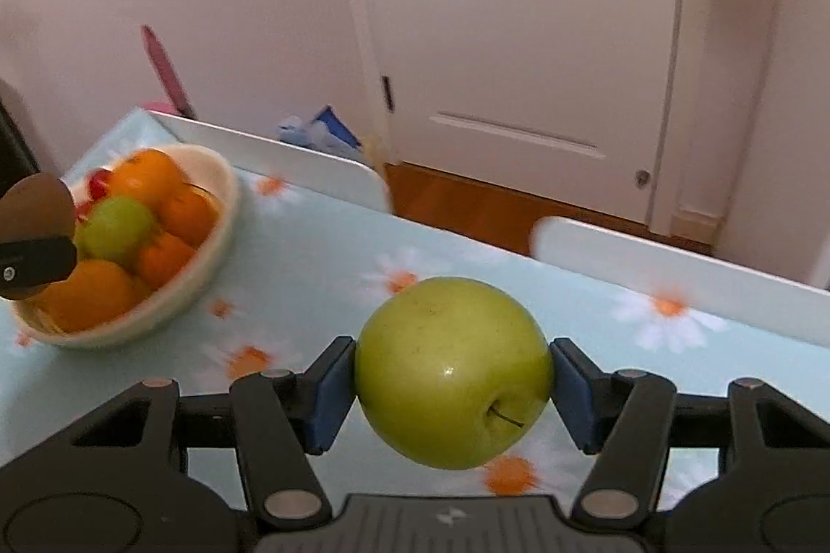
(1) Any idea how wide the green apple at x=451, y=361 is?
Solution: Around 1.8 inches.
(2) What's the depth to the green apple at x=451, y=361?
Solution: Around 4.5 inches.
